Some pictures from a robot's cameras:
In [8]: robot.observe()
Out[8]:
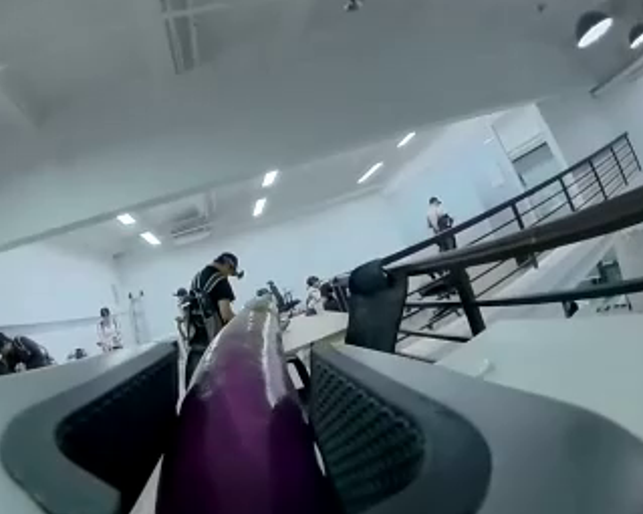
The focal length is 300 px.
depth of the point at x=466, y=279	134 cm
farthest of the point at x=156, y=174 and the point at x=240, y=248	the point at x=240, y=248
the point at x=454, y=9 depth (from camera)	327 cm
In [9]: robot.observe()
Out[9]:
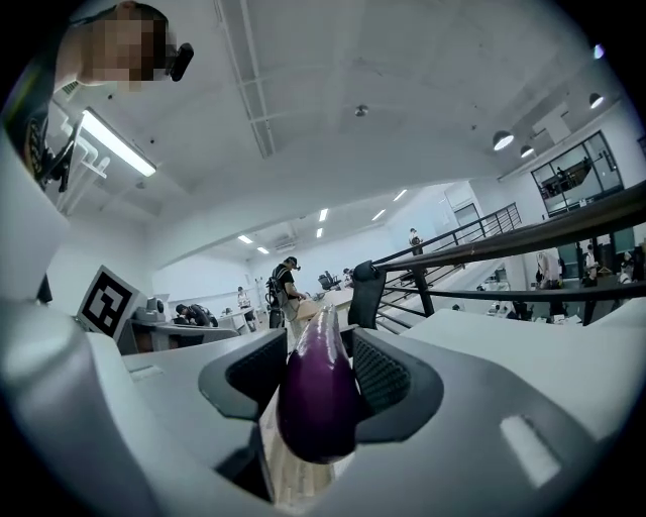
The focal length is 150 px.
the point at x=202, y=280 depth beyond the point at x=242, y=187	155 cm
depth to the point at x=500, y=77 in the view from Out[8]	375 cm
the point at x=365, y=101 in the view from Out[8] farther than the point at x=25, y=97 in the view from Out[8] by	136 cm
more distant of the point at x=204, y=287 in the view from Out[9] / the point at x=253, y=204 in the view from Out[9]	the point at x=204, y=287 in the view from Out[9]
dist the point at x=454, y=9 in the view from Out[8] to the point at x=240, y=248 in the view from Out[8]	518 cm
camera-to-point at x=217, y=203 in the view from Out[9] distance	226 cm
